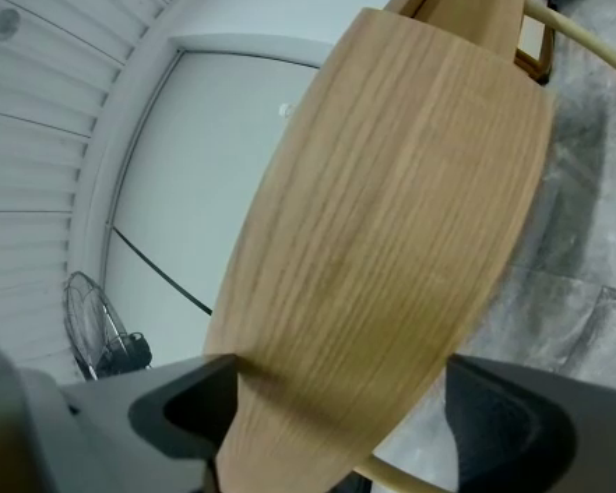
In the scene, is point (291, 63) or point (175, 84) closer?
point (291, 63)

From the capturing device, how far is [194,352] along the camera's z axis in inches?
57.08

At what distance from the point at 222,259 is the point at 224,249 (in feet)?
0.21

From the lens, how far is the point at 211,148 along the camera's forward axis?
1352mm

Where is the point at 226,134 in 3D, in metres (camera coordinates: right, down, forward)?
(-0.555, -0.747, 1.317)

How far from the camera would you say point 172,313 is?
58.77 inches

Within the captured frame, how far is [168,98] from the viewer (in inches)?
58.93

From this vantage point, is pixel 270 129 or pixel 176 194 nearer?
pixel 270 129

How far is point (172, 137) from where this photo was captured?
146.5 centimetres

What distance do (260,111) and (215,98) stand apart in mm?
439

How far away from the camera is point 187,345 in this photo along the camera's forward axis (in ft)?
4.81

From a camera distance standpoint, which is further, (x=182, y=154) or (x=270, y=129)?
(x=182, y=154)

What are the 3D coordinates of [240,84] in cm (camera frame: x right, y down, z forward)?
(-49.8, -113.8, 128.8)

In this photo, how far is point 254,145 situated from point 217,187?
0.36 metres

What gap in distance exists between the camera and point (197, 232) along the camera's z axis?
139.5cm

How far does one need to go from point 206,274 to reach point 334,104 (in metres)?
1.51

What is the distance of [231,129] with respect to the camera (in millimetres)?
1308
